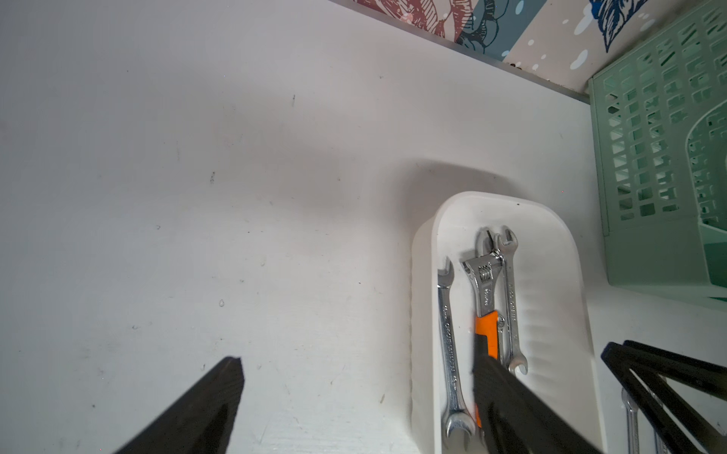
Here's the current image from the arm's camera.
- How far away does the spot at pixel (x=652, y=408) sit from the point where this was shot? No need to be exact.
- 7 inches
- Looking at this photo, what's the depth of the spot at pixel (x=114, y=422)? No need to be exact.
- 8 inches
- Quick one: depth of the spot at pixel (x=503, y=39)? No need to be exact.
- 16 inches
- depth of the spot at pixel (x=475, y=32)
No need to be exact.
- 16 inches
- What's the camera depth reading for the spot at pixel (x=517, y=235)? No need to be exact.
- 12 inches
- The spot at pixel (x=617, y=79) nearer to the lens than the spot at pixel (x=256, y=422)?
- No
- How long would a straight line from the spot at pixel (x=114, y=422) to the spot at pixel (x=652, y=408) be? No need to be exact.
- 15 inches
